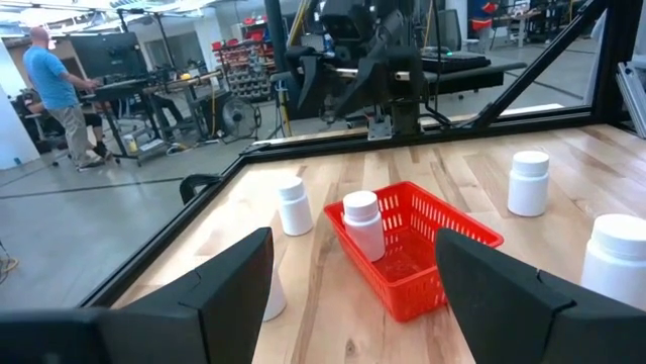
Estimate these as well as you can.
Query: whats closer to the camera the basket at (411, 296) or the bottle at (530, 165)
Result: The basket.
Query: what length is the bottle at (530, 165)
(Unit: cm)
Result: 7.6 cm.
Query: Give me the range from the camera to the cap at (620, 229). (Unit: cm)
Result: 23.6 cm.
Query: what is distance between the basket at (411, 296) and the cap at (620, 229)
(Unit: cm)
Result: 15.9 cm.
